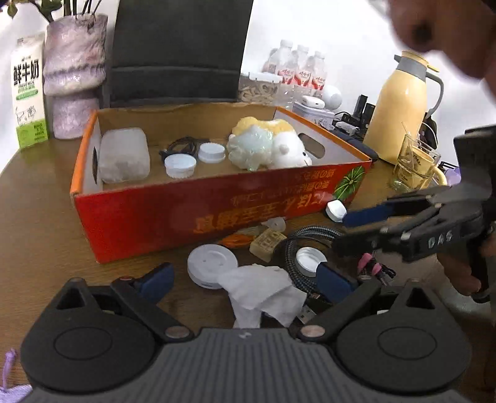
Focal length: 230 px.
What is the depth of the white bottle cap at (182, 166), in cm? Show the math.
Actual size ≈ 3.9 cm
Endpoints: (164, 166), (195, 166)
Size in the image = 195 - 164 = 31 px
Depth = focal length * actual size / size in the image = 230 * 3.9 / 31 = 28.9 cm
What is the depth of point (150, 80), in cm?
35.2
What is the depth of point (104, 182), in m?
0.240
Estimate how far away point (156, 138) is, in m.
0.338
